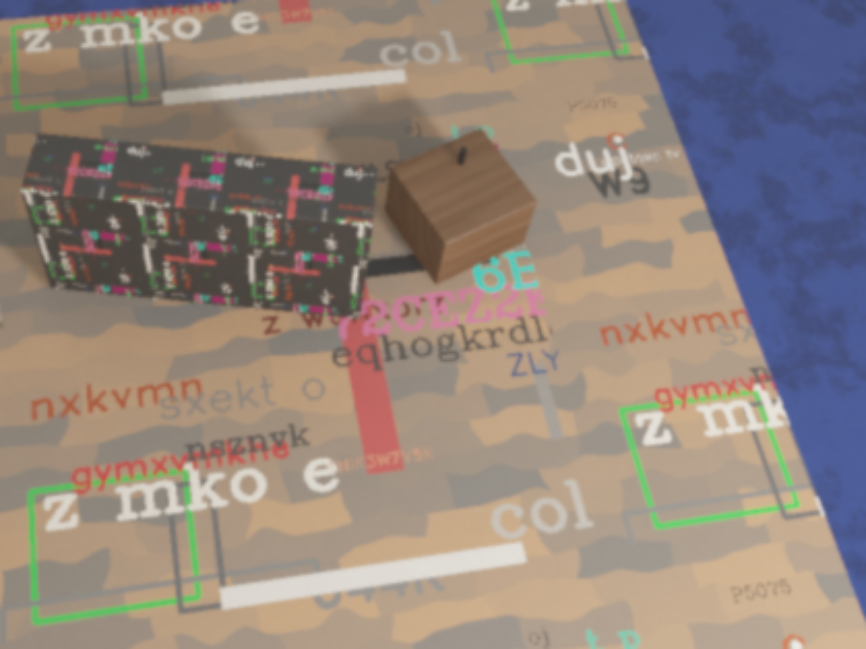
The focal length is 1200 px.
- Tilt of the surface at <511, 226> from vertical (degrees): 1 deg
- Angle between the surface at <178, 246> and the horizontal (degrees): 90 deg
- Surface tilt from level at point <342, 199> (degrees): 0 deg
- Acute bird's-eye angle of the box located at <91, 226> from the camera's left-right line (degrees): 3 deg
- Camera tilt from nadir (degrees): 29 deg
